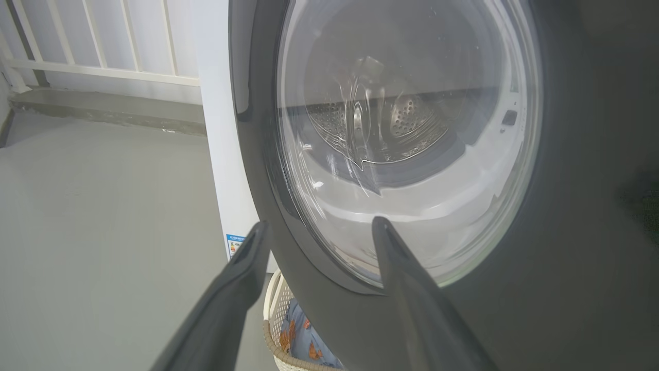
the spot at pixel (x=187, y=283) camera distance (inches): 22.4
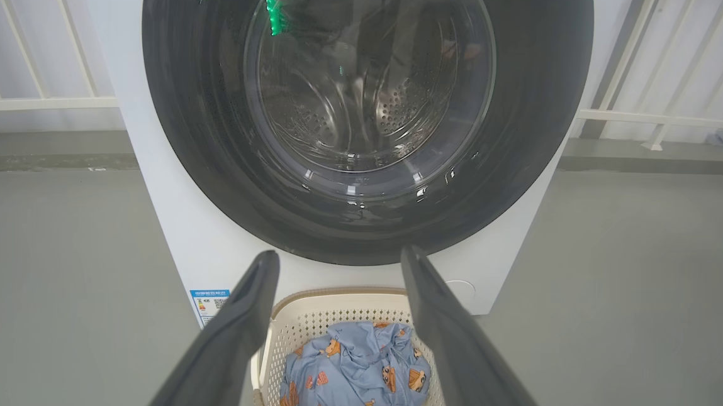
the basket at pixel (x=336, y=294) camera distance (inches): 20.5
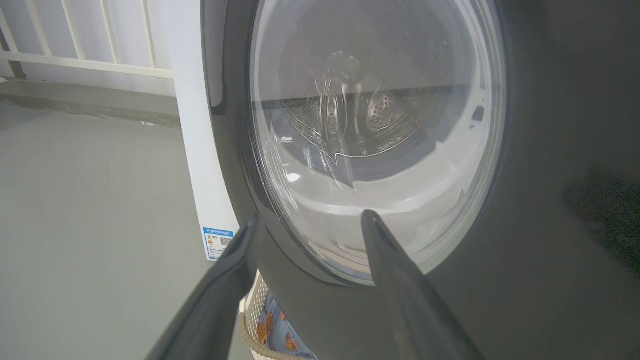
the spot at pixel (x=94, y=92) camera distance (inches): 44.1
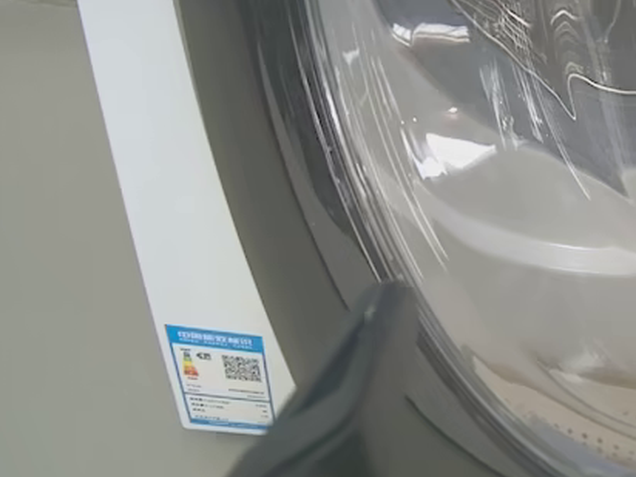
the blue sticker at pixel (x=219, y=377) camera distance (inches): 23.3
